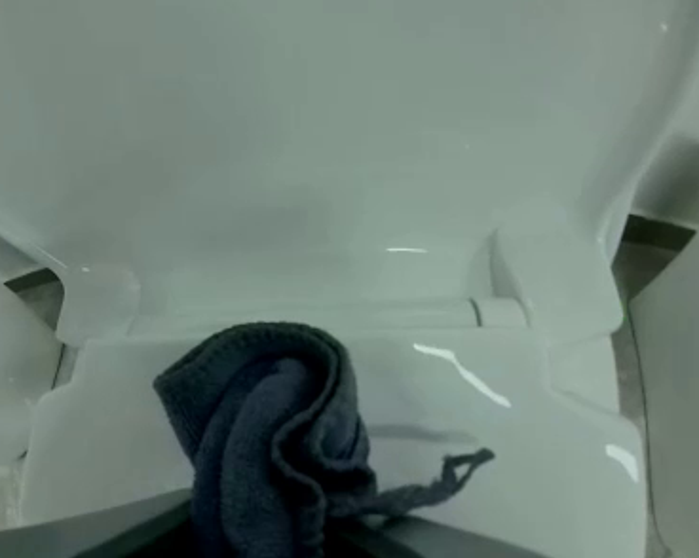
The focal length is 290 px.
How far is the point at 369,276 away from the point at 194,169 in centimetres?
9.4

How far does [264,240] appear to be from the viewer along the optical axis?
14.2 cm

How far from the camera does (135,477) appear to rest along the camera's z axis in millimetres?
97

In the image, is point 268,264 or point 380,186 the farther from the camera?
point 268,264

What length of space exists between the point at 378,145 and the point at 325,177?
0.96 inches

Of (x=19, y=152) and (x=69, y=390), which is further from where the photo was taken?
(x=69, y=390)

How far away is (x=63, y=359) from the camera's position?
56.6 centimetres

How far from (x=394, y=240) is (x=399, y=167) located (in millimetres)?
36

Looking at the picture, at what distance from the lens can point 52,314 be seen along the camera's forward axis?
26.30 inches

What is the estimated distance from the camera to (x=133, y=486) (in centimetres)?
9.5

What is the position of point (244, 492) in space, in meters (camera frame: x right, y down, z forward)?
(-0.025, 0.057, 0.060)

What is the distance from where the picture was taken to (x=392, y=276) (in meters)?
0.14

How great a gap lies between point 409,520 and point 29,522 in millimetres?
227

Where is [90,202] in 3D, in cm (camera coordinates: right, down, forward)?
(-12.5, -4.8, 10.9)

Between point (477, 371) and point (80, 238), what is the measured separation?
8.52 inches

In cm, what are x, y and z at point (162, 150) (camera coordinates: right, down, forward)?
(-7.3, -5.8, 10.2)

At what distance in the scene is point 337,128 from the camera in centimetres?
10.7

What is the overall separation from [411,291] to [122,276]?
16.9 centimetres

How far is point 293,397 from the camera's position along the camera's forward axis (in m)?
0.08

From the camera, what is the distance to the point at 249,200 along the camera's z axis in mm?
126

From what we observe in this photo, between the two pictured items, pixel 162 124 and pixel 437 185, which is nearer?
pixel 162 124
